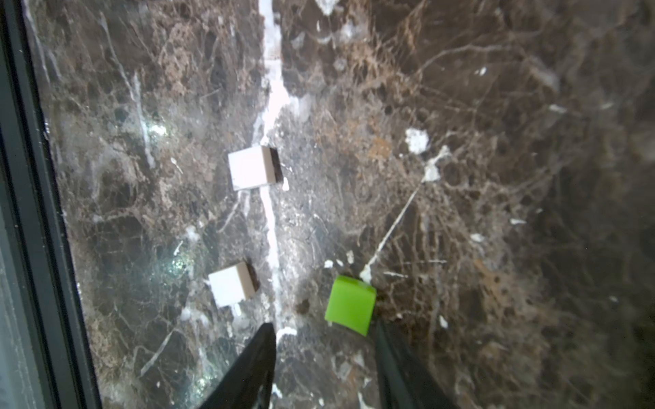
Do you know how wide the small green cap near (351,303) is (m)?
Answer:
0.018m.
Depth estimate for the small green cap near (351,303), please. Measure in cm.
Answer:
9.5cm.
